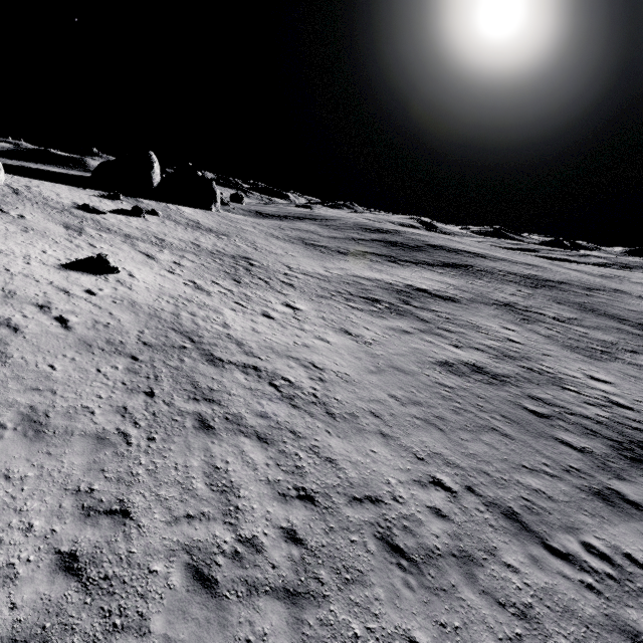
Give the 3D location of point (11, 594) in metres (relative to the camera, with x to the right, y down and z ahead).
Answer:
(-4.93, 4.34, 5.11)

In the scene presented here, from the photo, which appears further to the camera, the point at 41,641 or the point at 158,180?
the point at 158,180

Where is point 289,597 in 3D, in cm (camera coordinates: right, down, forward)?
(-60, 524, 611)

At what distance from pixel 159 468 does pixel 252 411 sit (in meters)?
3.42

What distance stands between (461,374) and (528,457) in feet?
19.7

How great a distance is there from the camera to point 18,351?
10109 mm

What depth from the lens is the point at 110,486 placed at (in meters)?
7.11

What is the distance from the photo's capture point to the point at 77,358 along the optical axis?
421 inches

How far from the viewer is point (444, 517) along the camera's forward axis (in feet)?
28.2

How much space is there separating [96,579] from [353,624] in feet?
15.2

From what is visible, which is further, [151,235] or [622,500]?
[151,235]

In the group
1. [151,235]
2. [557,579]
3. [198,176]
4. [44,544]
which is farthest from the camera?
[198,176]

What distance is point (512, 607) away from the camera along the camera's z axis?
686 centimetres

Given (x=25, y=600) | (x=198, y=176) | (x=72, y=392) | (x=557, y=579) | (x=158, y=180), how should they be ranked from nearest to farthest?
(x=25, y=600) < (x=557, y=579) < (x=72, y=392) < (x=158, y=180) < (x=198, y=176)

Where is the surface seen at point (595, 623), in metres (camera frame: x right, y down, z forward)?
(5.88, 6.49, 6.91)

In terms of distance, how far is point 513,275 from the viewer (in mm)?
50000

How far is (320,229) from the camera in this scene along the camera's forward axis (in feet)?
243

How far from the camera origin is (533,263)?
67.5 meters

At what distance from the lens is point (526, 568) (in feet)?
25.5

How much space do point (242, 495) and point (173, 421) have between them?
10.4ft

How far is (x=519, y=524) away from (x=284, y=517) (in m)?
6.57

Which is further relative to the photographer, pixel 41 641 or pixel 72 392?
pixel 72 392

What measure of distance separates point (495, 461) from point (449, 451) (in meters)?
1.63
